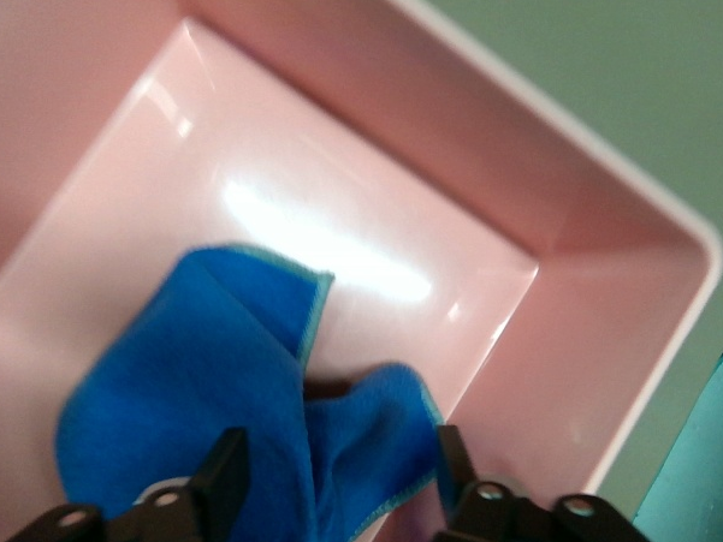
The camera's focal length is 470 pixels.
The distance from the camera to the cloth at (215, 381) is 17.3 cm.
The estimated distance from the surface at (377, 111) to the cloth at (215, 381) is 14.2 cm.
The distance from the camera to the surface at (312, 472) is 16.6 cm.
From the lens, the surface at (377, 111) is about 22.4 cm away.
Taking depth into account, the surface at (112, 487) and the surface at (587, 87) are 29.6 cm apart.
The photo places the surface at (632, 81) at a depth of 25.7 cm.
